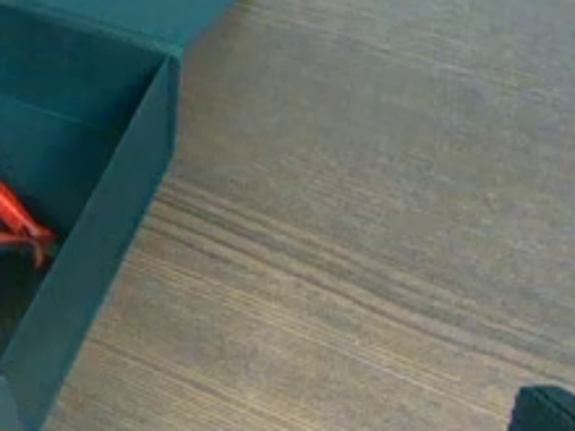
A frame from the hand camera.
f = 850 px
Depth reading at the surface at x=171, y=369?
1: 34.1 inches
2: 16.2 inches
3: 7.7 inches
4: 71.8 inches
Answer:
2
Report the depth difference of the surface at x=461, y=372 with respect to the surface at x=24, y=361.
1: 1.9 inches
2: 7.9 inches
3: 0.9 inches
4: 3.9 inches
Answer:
4
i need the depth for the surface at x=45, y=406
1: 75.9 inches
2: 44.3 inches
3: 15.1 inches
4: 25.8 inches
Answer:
3
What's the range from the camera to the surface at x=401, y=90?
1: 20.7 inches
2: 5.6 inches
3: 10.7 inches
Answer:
1
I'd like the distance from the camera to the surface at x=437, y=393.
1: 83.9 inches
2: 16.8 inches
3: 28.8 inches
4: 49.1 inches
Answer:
2
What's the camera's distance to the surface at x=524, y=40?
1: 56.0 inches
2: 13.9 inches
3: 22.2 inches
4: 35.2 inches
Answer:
3
